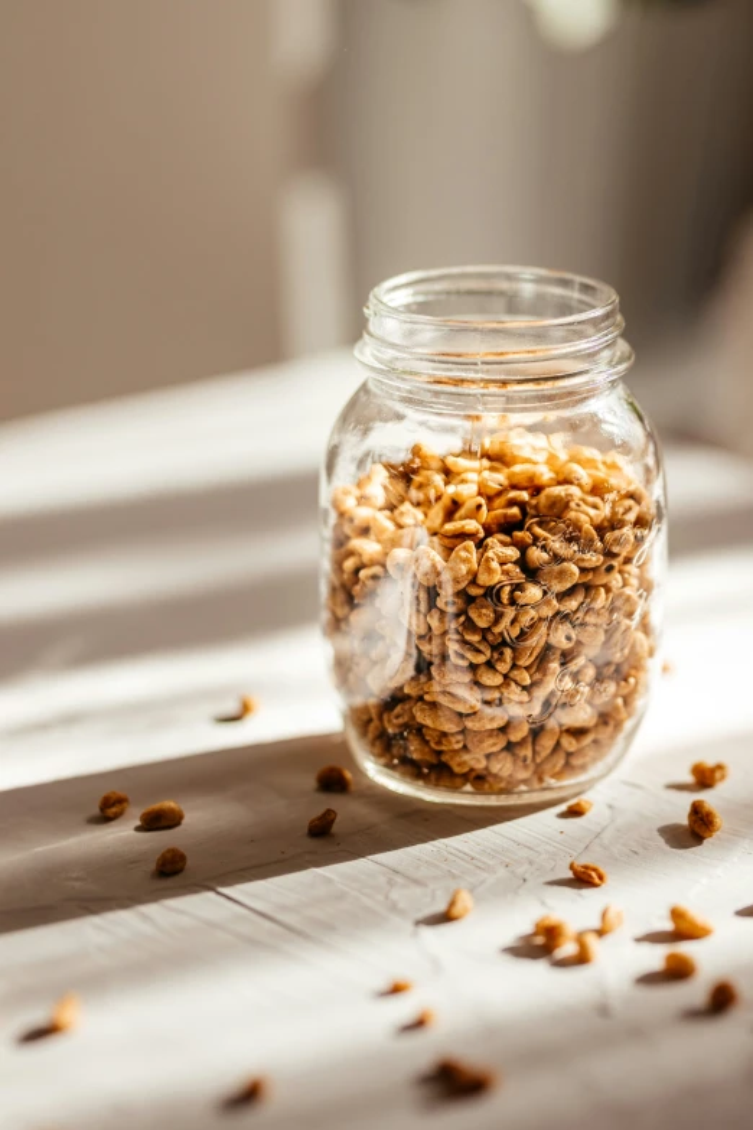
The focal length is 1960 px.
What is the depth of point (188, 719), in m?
0.568
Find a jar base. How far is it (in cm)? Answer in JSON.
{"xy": [469, 795], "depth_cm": 50.9}
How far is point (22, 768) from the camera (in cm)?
53.9
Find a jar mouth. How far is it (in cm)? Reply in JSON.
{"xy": [495, 326], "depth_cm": 48.4}
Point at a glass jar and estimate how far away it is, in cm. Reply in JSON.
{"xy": [491, 540], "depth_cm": 48.0}
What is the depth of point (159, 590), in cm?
65.6
